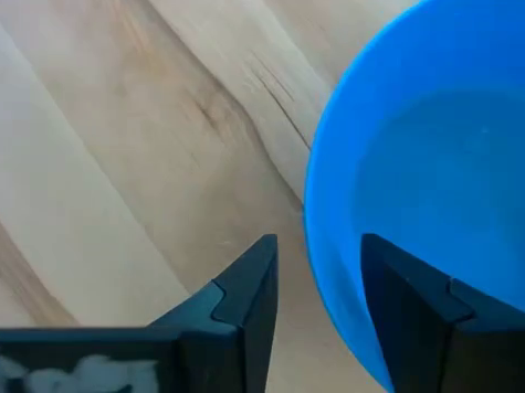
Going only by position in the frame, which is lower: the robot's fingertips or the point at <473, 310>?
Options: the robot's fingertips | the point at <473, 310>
the point at <473, 310>
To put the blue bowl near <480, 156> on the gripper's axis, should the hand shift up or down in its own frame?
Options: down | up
up
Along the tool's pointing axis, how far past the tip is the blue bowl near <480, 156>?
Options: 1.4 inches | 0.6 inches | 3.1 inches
1.4 inches
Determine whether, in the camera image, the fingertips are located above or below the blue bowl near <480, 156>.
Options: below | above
below
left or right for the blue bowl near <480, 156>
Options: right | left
right
